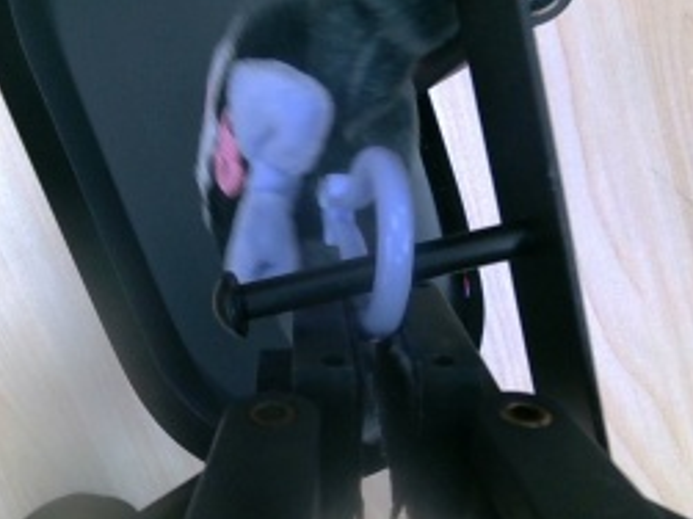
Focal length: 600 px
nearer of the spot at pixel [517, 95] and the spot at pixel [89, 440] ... the spot at pixel [517, 95]
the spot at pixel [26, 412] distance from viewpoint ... 28 cm
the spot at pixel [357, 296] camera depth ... 9 cm
